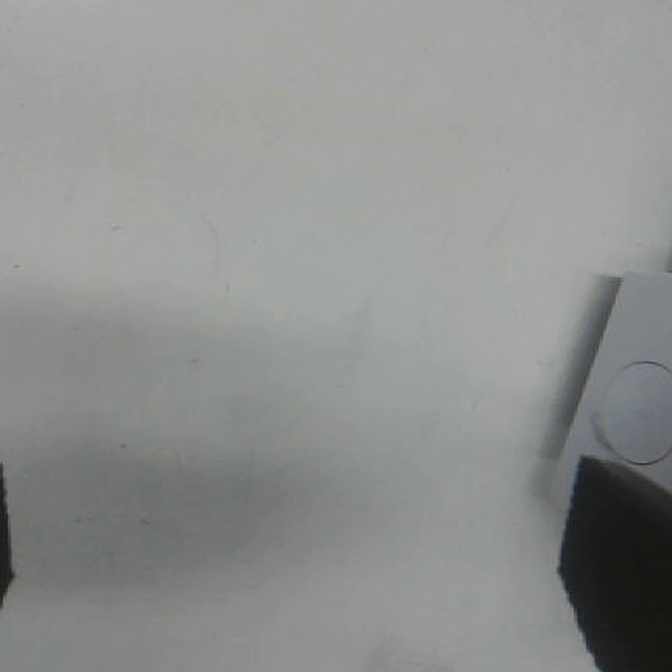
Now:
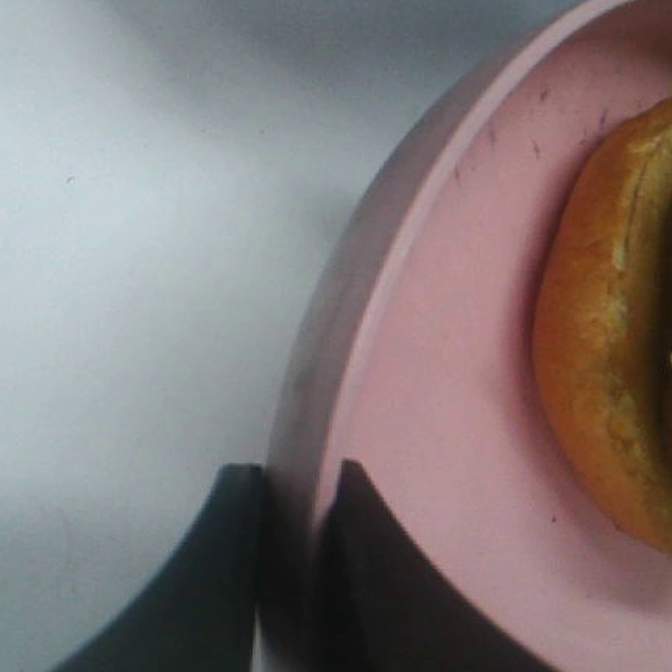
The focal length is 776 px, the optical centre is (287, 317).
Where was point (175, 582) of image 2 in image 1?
on the gripper
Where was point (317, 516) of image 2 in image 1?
moved
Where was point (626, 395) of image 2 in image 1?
out of view
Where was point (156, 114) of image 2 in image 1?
out of view
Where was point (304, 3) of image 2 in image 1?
out of view
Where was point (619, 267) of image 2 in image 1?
out of view
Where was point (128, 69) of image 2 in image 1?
out of view
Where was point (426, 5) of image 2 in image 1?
out of view
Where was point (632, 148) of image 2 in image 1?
out of view
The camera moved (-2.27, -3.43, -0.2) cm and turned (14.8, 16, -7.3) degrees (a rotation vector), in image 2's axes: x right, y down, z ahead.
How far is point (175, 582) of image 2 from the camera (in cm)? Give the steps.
In image 1: it moves with the camera, so can't triangulate
Depth by eye ≈ 8.2 cm
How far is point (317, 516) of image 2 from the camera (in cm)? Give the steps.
In image 1: it moved, so can't triangulate
Depth by eye ≈ 10.0 cm
